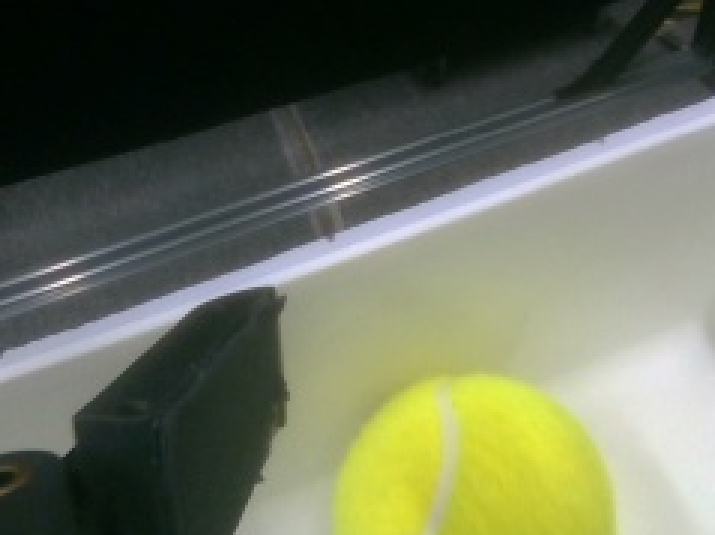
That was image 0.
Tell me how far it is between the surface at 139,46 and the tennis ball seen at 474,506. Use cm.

104

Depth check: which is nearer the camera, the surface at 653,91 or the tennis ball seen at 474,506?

tennis ball seen at 474,506

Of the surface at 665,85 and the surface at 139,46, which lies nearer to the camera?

surface at 139,46

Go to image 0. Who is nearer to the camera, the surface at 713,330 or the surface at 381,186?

surface at 713,330

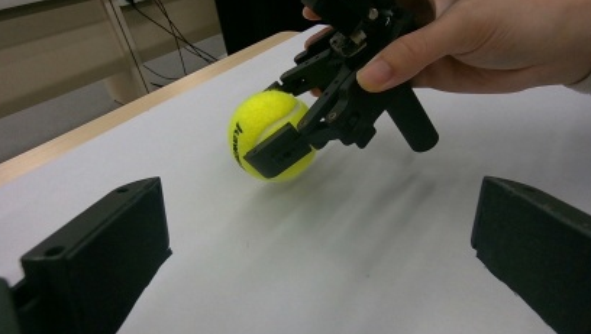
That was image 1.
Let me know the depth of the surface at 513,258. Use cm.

8

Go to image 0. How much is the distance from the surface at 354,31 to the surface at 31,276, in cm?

68

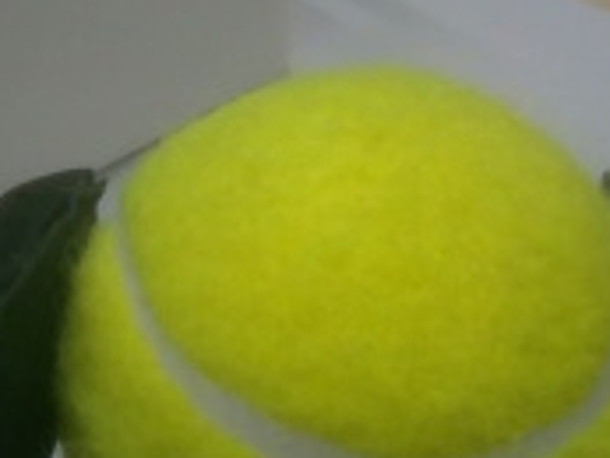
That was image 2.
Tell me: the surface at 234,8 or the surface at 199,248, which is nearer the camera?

surface at 199,248

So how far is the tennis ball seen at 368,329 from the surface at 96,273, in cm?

3

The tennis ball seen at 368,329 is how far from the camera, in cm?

6

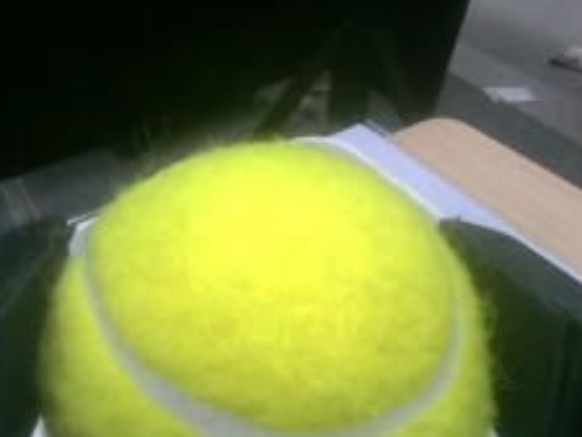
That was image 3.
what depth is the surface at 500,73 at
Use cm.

193

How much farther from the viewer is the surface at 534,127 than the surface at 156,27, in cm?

55

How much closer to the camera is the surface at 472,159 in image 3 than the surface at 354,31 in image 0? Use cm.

67

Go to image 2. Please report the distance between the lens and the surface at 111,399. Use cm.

6

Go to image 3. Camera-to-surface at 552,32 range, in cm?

217

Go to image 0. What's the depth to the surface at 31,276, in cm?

118

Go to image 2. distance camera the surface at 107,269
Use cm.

7

